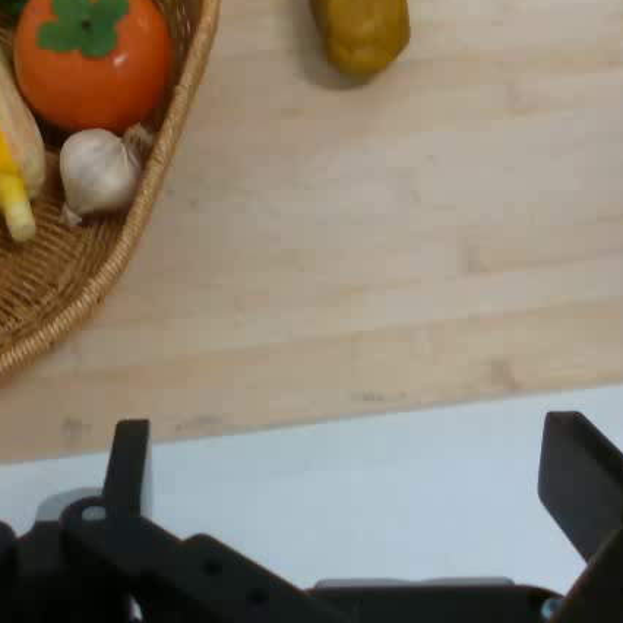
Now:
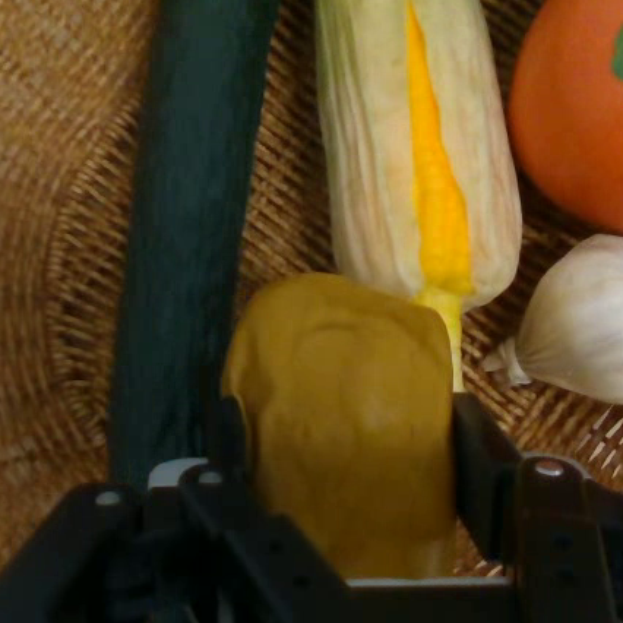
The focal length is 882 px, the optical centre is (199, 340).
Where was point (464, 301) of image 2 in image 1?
[22, 180]
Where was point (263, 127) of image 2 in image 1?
out of view
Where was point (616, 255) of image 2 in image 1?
[79, 132]
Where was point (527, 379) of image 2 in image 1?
[78, 218]
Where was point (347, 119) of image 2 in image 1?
out of view
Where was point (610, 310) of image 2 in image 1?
[79, 155]
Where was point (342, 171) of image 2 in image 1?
out of view
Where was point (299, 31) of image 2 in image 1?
out of view
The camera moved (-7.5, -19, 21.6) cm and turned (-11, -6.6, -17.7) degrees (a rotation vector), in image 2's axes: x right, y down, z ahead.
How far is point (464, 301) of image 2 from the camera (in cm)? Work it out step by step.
Match in image 1: (22, 180)
Lens distortion: small
Corrected for the turn = (22, 180) rotated by (11, 6.6, 17.7) degrees = (203, -31)
Disparity in y = -31 − 301 = -332 px
Pixels from centre = -31 − 340 = -371 px
Depth = (focal length × move down − pixels from centre × move ahead) ÷ disparity = (882 × (-19) − (-371) × 21.6) ÷ (-332) = (-16758 − (-8013.6)) ÷ (-332) = -8744.4 ÷ (-332) = 26.3 cm
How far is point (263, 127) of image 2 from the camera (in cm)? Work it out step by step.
Match in image 1: out of view, so can't triangulate
Estimated depth ≈ 31.0 cm
